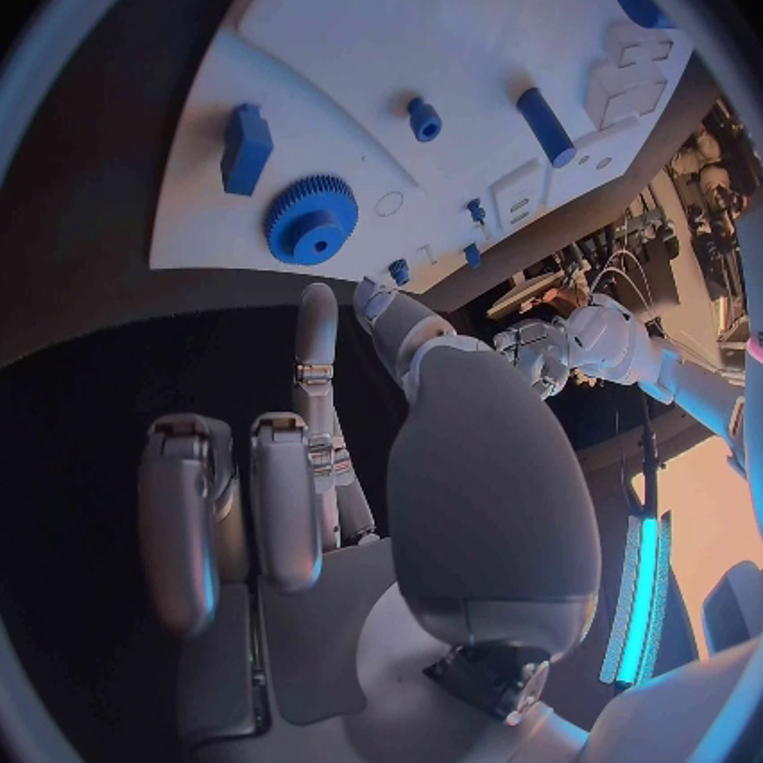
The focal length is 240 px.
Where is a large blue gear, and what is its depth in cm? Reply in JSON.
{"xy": [314, 215], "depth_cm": 12.4}
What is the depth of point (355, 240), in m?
0.19
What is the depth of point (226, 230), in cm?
11.7
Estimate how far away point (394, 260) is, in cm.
25.9
